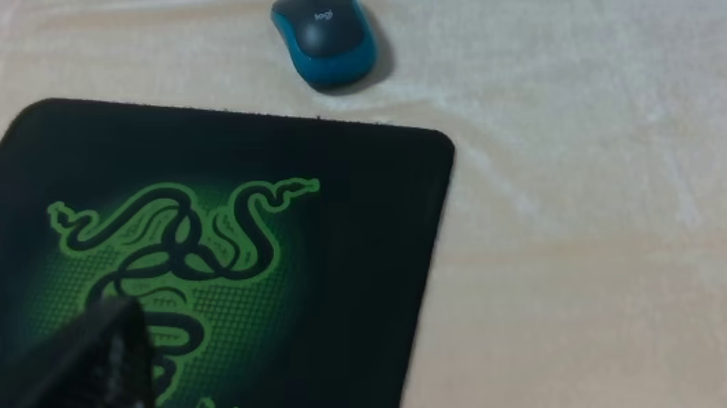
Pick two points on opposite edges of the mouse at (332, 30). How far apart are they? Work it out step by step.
Real span ≈ 5.3 cm
Opposite edges: (288, 51), (364, 16)
Span in the image = √((364 - 288)² + (51 - 16)²) = 84 px
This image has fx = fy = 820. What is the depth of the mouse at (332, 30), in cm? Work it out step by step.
Depth = focal length · real span / span in the image = 820 · 5.3 / 84 = 51.7 cm
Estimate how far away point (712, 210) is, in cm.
45.0
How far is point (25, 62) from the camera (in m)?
0.557
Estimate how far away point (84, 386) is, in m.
0.099
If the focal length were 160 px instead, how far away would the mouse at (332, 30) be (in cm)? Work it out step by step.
Depth = focal length · real span / span in the image = 160 · 5.3 / 84 = 10.1 cm
